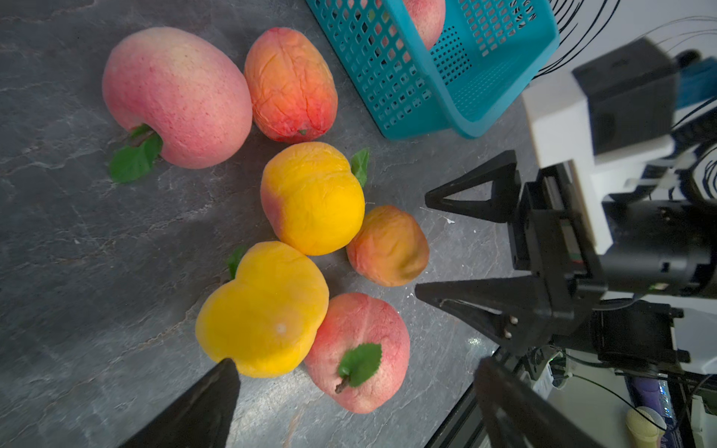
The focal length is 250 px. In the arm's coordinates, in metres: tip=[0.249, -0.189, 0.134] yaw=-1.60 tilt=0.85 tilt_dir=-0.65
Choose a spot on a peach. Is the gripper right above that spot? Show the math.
Peach: pixel (175, 87)
Going straight down, the gripper lands at: (299, 338)
Gap right in the image ~ -0.071 m
Gap up in the image ~ 0.121 m
Image right, in the arm's axes = (cos(yaw), sin(yaw)) = (cos(-1.60), sin(-1.60)) = (-0.029, -1.000)
Image up, in the arm's axes = (-sin(yaw), cos(yaw)) = (1.000, -0.029)
Move = gap right * image right + gap up * image up = -0.071 * (-0.029, -1.000) + 0.121 * (1.000, -0.029) = (0.123, 0.067) m
New position = tip + move = (0.249, -0.189) + (0.123, 0.067) = (0.372, -0.122) m
Distance to move = sqrt(0.123**2 + 0.067**2) = 0.140 m
Lined up (within 0.02 m)? 0.140 >= 0.02, so no
